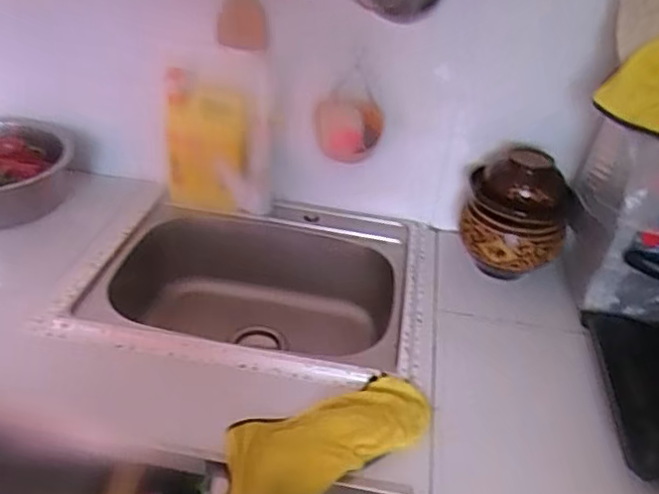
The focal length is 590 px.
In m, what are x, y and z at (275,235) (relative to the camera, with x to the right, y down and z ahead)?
(-0.107, -0.023, 1.175)

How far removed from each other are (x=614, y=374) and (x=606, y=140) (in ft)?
1.164

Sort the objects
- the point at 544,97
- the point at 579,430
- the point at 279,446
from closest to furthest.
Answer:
the point at 279,446, the point at 579,430, the point at 544,97

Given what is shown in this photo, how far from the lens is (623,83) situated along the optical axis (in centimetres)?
77.9

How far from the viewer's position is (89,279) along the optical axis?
1008mm

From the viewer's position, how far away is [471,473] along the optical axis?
0.878 metres

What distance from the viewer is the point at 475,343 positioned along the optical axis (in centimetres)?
95.5

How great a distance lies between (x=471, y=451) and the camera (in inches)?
34.71

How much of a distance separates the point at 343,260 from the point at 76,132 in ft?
1.931

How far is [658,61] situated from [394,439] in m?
0.601

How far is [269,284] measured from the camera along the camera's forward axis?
3.927ft

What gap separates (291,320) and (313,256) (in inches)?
5.23

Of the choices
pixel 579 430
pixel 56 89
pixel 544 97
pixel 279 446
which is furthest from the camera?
pixel 544 97

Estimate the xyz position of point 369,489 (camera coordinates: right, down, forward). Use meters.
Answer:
(0.048, 0.286, 0.694)

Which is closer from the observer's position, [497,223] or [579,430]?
[579,430]

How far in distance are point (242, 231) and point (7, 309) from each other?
1.485ft

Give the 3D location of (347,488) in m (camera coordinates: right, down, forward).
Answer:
(0.022, 0.286, 0.699)

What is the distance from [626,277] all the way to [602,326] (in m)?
0.102

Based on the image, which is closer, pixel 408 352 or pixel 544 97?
pixel 408 352

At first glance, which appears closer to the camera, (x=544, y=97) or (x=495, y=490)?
(x=495, y=490)

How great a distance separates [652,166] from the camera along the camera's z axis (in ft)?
2.395

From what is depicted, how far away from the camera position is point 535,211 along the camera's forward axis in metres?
0.957

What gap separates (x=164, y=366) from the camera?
2.834 ft
